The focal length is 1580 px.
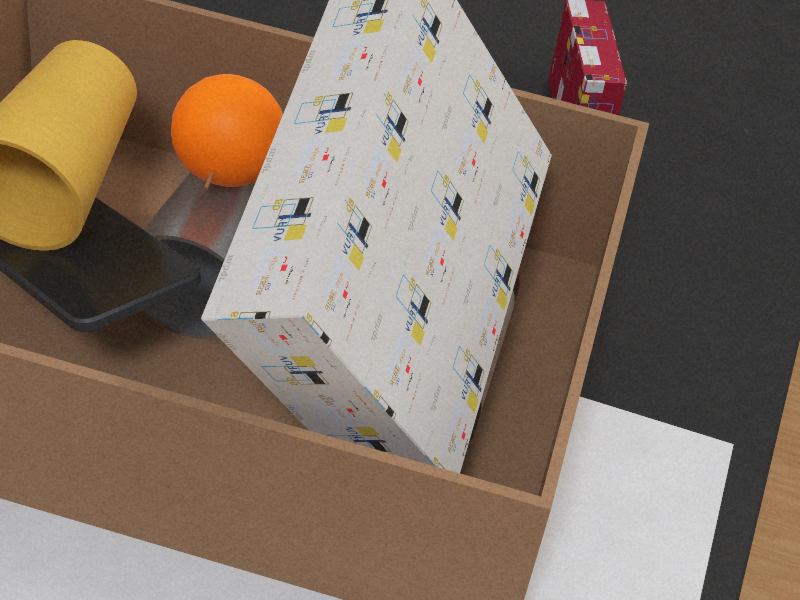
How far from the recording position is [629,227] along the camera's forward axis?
1052mm

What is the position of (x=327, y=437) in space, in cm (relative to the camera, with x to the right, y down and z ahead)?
(-3.4, 6.5, 74.2)

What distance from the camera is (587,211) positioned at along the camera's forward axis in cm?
98.6

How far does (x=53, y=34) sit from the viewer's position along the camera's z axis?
100.3cm

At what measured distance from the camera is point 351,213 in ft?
2.383

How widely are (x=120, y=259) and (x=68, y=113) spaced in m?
0.082

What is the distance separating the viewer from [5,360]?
2.492 ft

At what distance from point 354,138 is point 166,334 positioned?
0.242 meters

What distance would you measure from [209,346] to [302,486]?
0.619 feet

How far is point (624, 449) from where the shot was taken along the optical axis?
0.915 metres

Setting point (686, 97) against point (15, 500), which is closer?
point (15, 500)

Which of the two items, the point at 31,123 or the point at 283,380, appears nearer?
the point at 283,380

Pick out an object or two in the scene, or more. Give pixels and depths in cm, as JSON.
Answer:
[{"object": "phone", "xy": [101, 272], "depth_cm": 84.1}, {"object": "box", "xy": [587, 59], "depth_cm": 105.7}]

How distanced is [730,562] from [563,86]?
0.383m

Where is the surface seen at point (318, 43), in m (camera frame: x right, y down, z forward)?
(-0.041, -0.130, 0.802)

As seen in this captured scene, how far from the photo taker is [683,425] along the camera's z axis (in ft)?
3.066

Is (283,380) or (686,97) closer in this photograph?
(283,380)

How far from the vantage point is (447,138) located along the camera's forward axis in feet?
2.640
